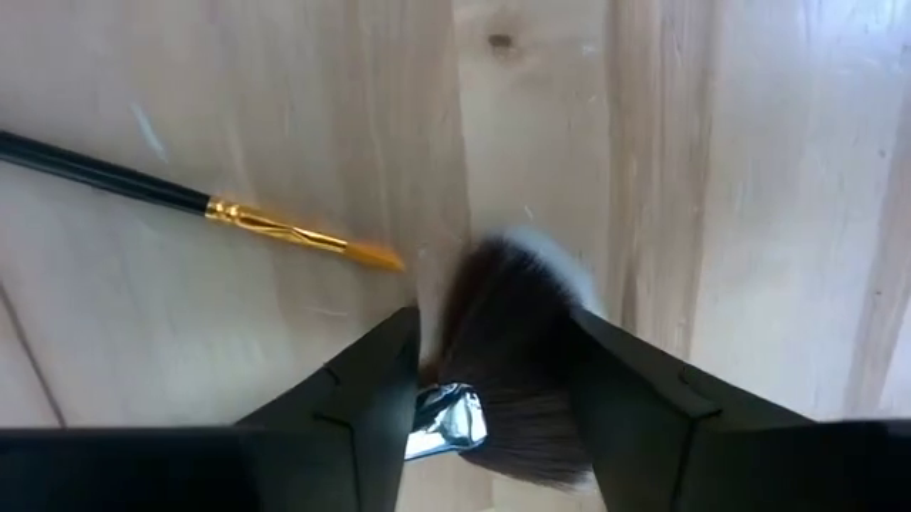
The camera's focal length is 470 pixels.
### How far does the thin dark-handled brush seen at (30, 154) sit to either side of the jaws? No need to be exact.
I'd say 8 centimeters left.

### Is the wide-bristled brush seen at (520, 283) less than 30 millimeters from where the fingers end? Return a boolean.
true

